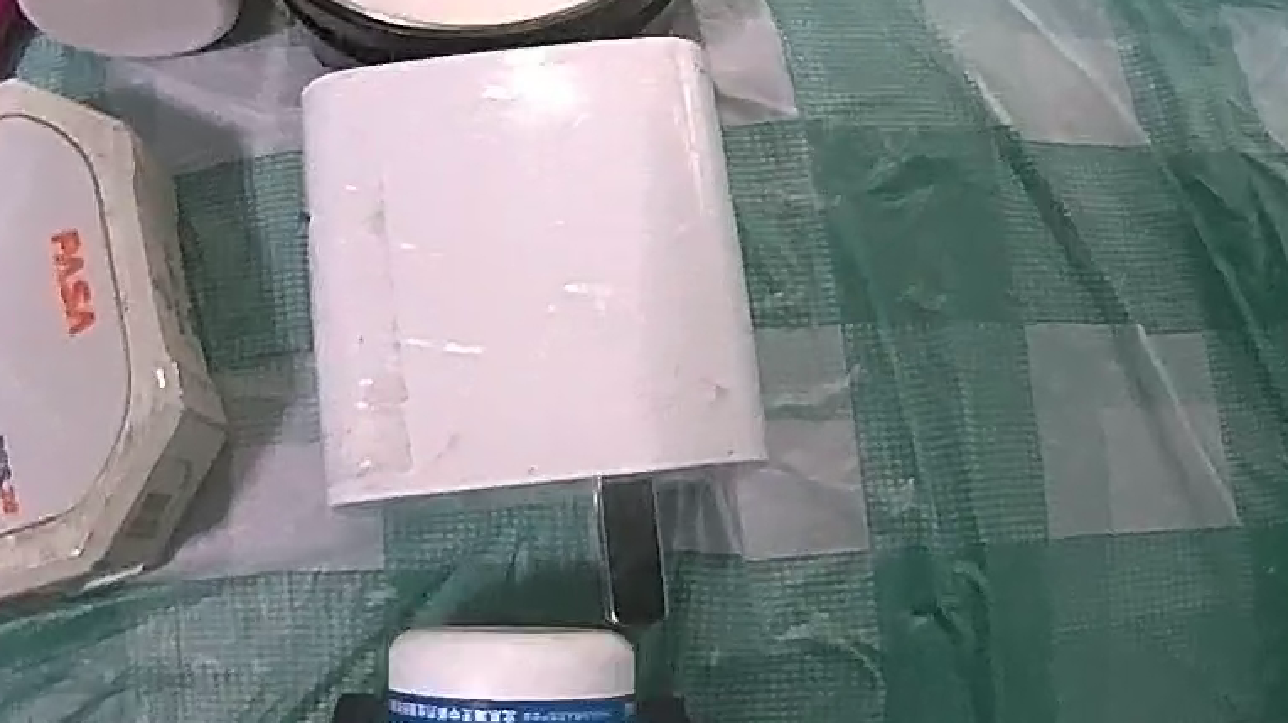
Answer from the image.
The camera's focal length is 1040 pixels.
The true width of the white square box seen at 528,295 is 4.6 cm.
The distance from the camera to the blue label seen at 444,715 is 10.6 cm.
